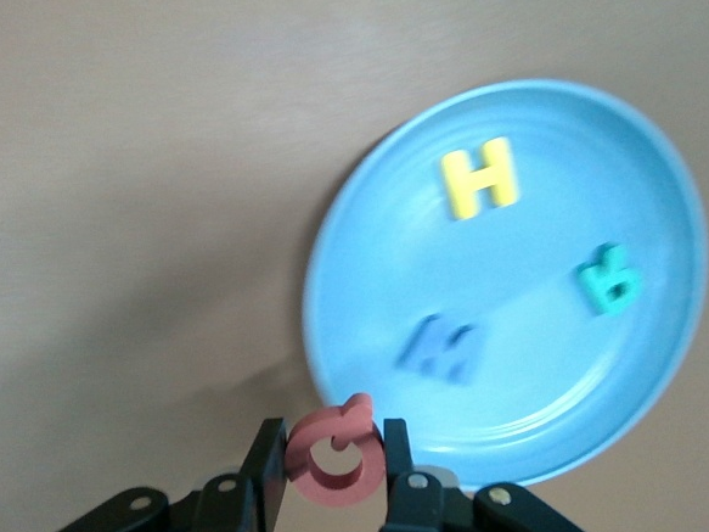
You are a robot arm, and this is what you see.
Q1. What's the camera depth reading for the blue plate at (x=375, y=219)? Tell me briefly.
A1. The distance from the camera to the blue plate at (x=375, y=219) is 21.4 cm.

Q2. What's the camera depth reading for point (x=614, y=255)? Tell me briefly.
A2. The distance from the camera to point (x=614, y=255) is 23.5 cm.

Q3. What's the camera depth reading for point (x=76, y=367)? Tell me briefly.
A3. The distance from the camera to point (x=76, y=367) is 21.5 cm.

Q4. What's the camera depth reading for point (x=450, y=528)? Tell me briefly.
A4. The distance from the camera to point (x=450, y=528) is 10.4 cm.

